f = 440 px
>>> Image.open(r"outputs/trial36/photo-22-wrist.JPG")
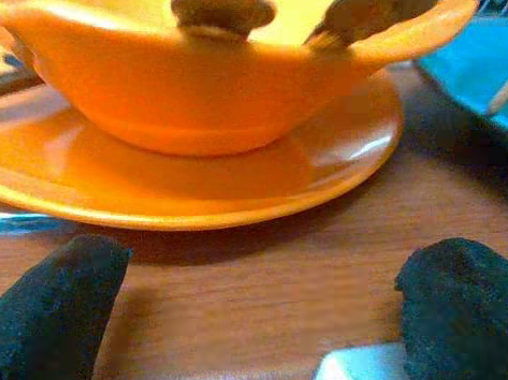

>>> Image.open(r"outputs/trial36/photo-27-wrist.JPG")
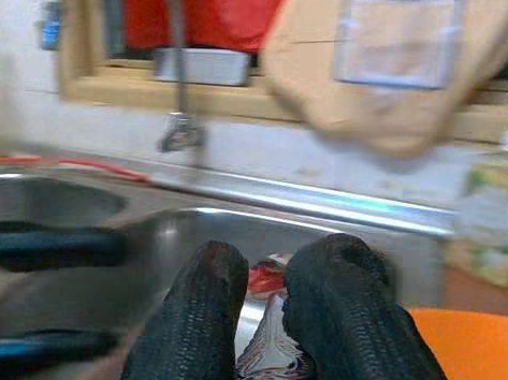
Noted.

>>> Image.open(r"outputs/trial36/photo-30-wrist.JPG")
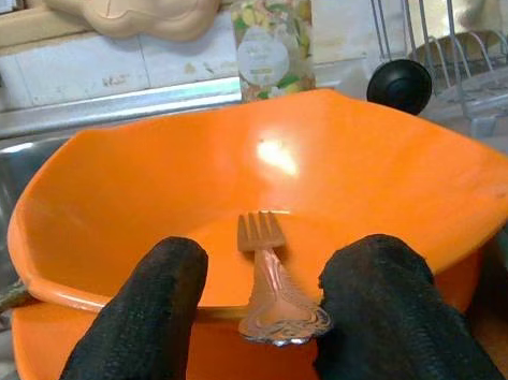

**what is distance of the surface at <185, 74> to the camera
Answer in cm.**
60.3cm

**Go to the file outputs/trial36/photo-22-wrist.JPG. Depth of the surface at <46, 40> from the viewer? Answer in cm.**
9.9cm

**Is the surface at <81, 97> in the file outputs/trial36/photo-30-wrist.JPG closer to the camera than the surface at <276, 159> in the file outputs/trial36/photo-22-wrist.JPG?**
nope

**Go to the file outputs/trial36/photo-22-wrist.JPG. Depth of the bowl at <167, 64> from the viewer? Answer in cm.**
10.0cm

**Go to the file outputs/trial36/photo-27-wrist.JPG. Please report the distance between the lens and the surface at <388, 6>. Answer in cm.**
51.6cm

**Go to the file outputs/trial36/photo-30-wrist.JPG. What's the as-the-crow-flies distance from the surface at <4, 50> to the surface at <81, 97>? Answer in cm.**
12.7cm

